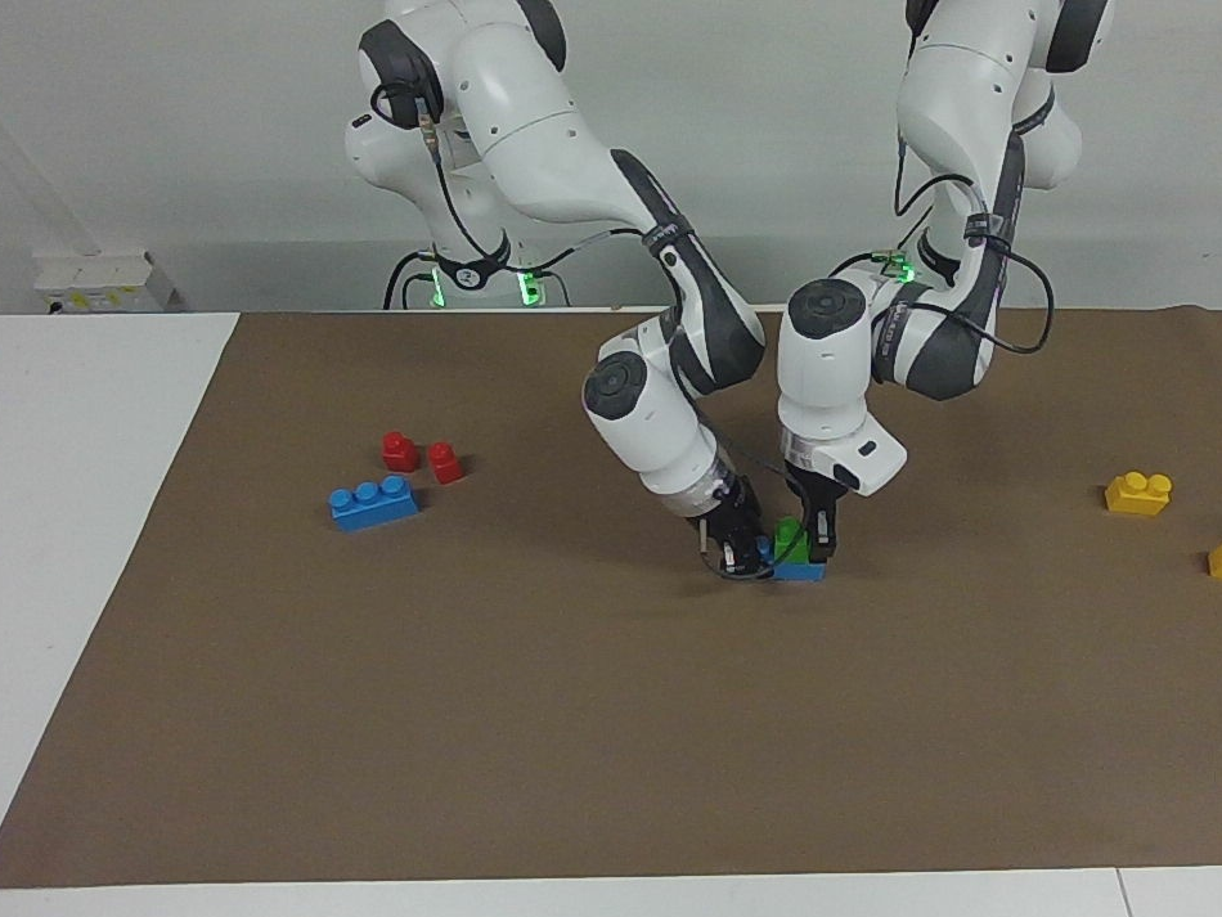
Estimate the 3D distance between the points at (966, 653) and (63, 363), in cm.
131.8
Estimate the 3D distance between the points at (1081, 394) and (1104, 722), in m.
0.484
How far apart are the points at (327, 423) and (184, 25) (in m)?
0.939
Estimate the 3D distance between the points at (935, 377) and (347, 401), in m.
0.830
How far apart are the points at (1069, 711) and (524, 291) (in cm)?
104.8
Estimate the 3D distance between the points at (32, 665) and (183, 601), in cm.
15.9
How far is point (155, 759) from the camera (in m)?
0.837
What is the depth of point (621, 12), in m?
1.476
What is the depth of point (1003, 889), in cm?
77.7
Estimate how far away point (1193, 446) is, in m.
1.106
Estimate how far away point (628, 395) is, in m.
0.715
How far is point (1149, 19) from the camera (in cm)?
153.3
